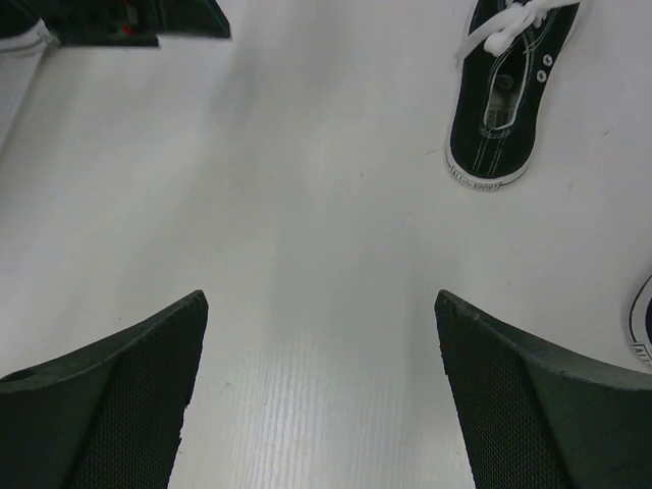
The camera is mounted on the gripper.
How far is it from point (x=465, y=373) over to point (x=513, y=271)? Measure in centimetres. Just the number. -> 20.0
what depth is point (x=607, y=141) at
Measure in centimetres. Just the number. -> 30.8
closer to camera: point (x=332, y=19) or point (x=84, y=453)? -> point (x=84, y=453)
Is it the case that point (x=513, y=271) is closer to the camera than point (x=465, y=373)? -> No
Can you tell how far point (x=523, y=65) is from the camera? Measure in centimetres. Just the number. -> 28.5
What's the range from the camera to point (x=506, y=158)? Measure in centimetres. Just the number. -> 27.6
